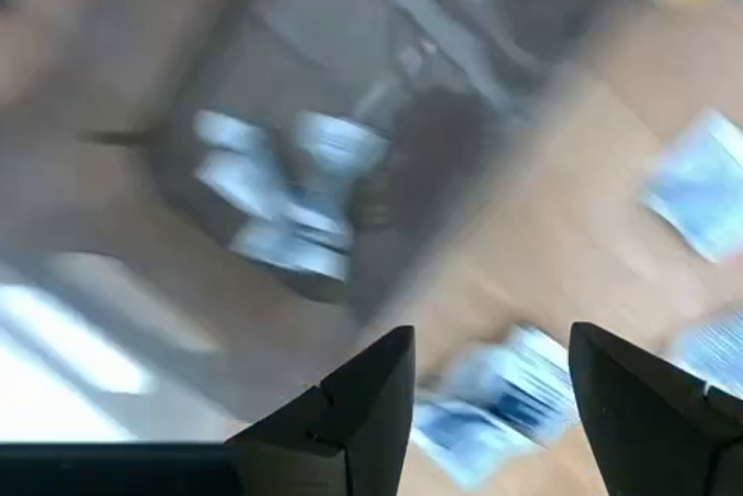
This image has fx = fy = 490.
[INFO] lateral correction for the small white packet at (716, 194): right: 11 cm
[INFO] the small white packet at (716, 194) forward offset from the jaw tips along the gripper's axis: 11 cm
